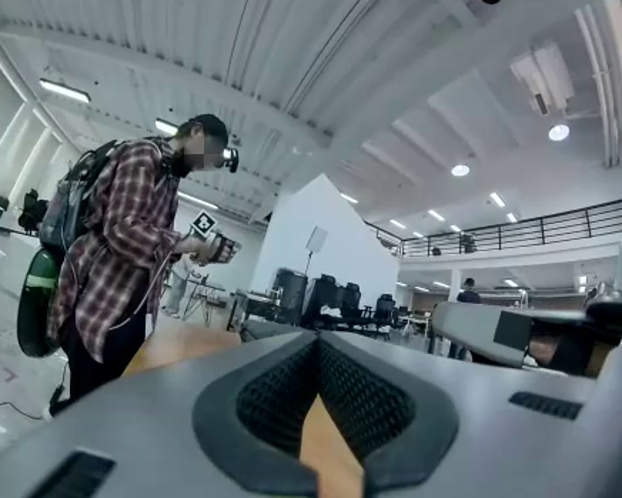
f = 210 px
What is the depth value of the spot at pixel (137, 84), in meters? Its depth is about 1.97 m.
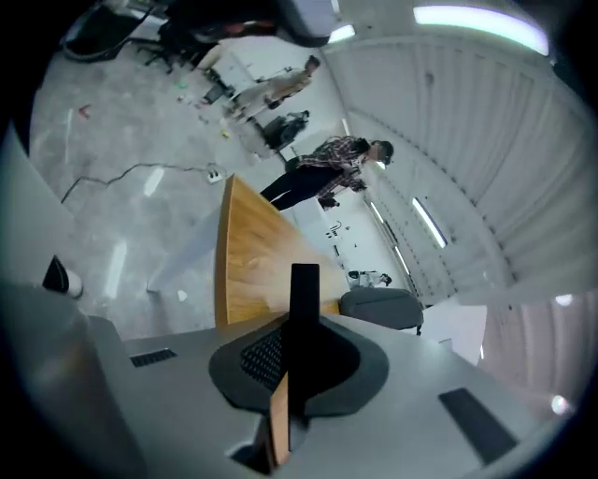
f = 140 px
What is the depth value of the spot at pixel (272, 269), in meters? Its depth is about 0.23 m.
